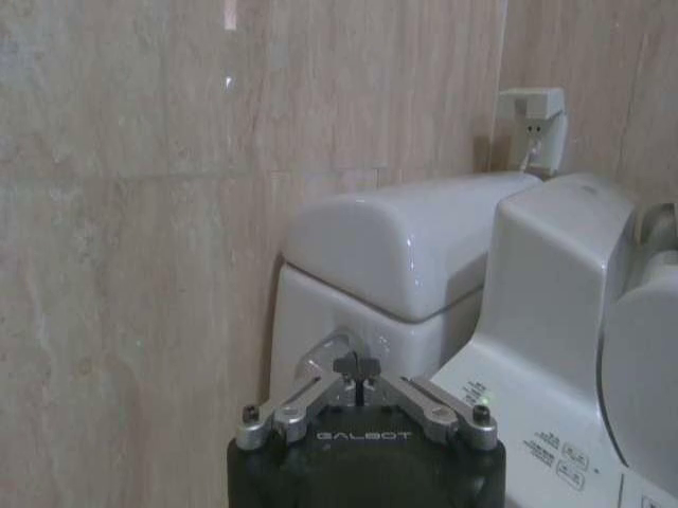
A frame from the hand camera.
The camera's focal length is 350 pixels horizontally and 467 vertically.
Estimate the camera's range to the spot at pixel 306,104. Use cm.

It's roughly 35.9 cm from the lens.

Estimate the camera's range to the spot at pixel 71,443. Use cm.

It's roughly 23.5 cm from the lens.

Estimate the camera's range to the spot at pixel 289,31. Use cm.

It's roughly 33.0 cm from the lens.

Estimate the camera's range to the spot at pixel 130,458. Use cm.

It's roughly 26.6 cm from the lens.

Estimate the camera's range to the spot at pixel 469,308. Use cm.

It's roughly 30.2 cm from the lens.

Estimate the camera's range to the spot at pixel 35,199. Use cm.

It's roughly 20.6 cm from the lens.

